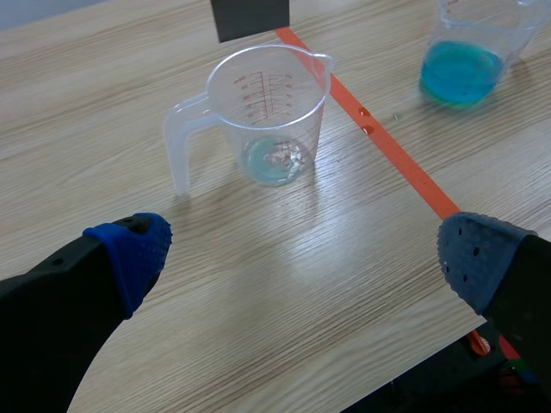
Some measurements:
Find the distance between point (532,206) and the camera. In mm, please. Estimated at 284 mm.
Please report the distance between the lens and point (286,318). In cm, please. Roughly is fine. The depth is 25 cm.
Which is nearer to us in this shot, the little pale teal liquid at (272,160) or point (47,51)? The closer one is the little pale teal liquid at (272,160).
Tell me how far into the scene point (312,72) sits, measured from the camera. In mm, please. Looks like 266 mm.
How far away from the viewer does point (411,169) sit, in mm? About 310 mm.
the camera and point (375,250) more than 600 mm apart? no
